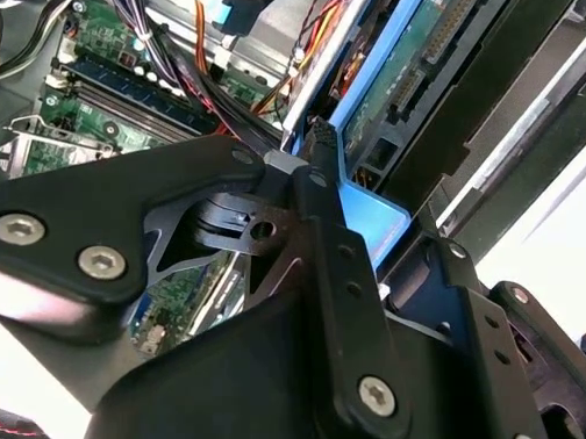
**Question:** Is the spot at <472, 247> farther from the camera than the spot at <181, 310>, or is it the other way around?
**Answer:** spot at <181, 310>

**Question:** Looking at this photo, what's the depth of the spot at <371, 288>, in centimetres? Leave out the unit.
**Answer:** 8.4

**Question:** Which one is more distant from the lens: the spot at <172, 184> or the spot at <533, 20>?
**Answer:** spot at <533, 20>

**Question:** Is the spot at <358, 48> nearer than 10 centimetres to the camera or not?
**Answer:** Nope.

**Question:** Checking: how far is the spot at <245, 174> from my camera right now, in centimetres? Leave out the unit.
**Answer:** 10.5

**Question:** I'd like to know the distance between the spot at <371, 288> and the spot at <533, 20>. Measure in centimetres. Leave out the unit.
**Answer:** 9.6

